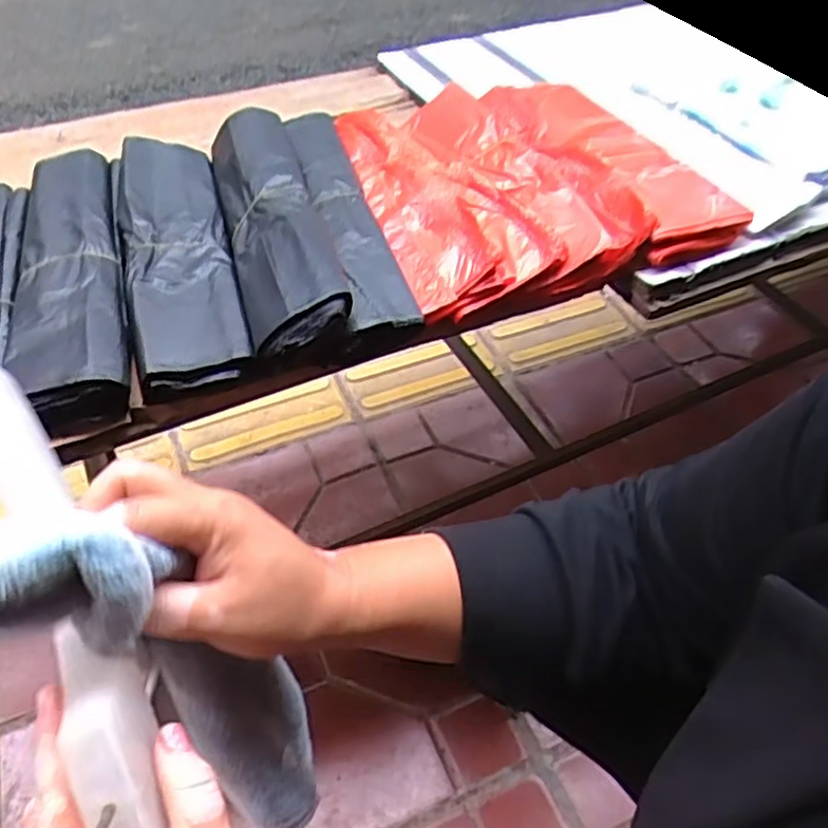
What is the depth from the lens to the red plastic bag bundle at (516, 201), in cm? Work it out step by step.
Opposite edges: (415, 299), (749, 209)
Actual span across the line of sight: about 35.9 cm
Span in pixels = sqrt((749 - 415)^2 + (299 - 209)^2) = 346 px
Focal length: about 700 px
Depth = focal length * actual span / span in pixels = 700 * 35.9 / 346 = 72.6 cm
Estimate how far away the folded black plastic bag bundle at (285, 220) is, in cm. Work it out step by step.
Opposite edges: (250, 107), (306, 345)
Actual span across the line of sight: about 21.8 cm
Span in pixels = sqrt((306 - 250)^2 + (345 - 107)^2) = 244 px
Depth = focal length * actual span / span in pixels = 700 * 21.8 / 244 = 62.5 cm
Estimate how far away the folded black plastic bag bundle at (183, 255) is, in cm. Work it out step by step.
Opposite edges: (149, 139), (200, 389)
Actual span across the line of sight: about 22.4 cm
Span in pixels = sqrt((200 - 149)^2 + (389 - 139)^2) = 255 px
Depth = focal length * actual span / span in pixels = 700 * 22.4 / 255 = 61.5 cm
